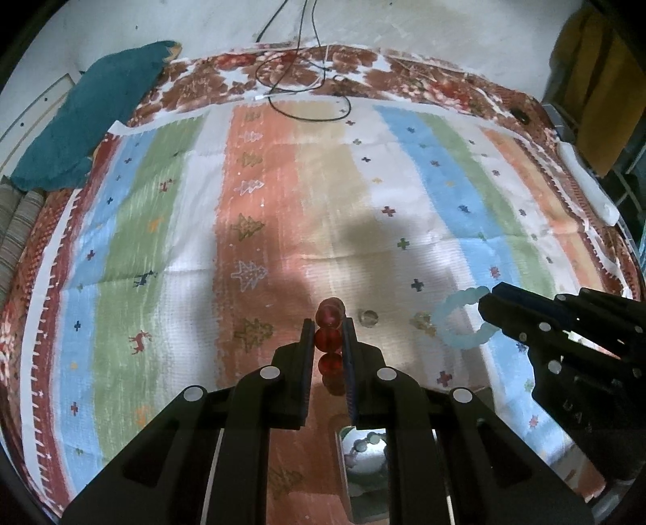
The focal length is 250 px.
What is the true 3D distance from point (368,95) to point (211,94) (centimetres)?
40.6 cm
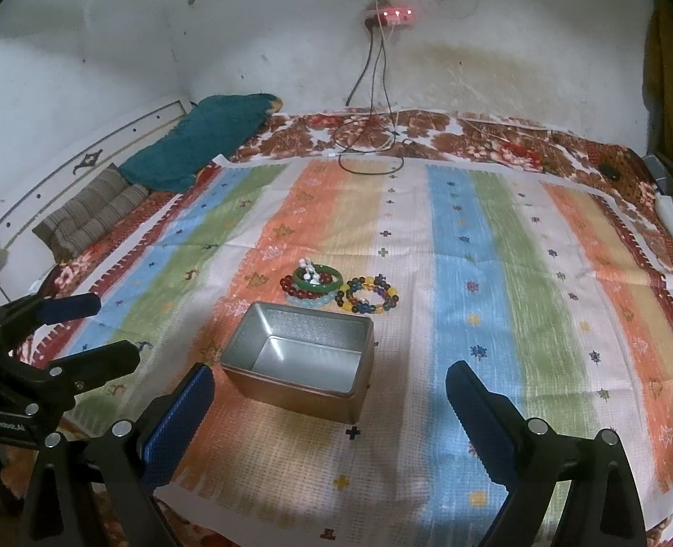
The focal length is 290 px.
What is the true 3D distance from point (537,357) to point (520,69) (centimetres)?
101.7 cm
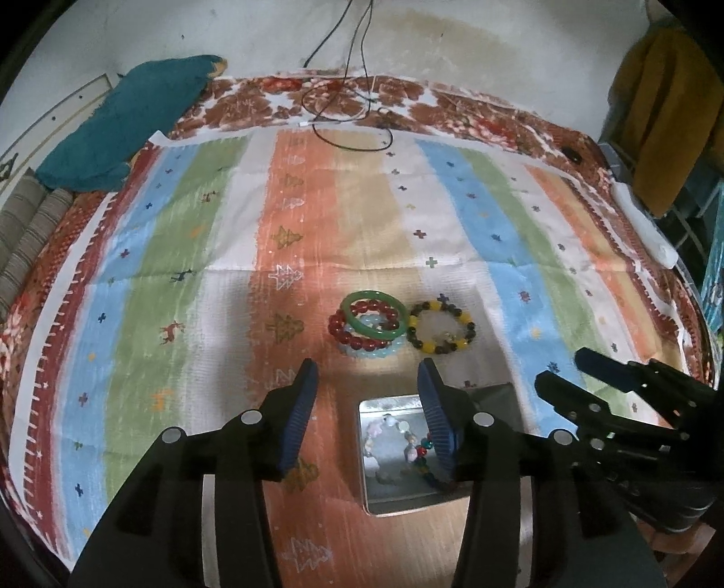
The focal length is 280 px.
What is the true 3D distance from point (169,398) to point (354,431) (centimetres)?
19.1 cm
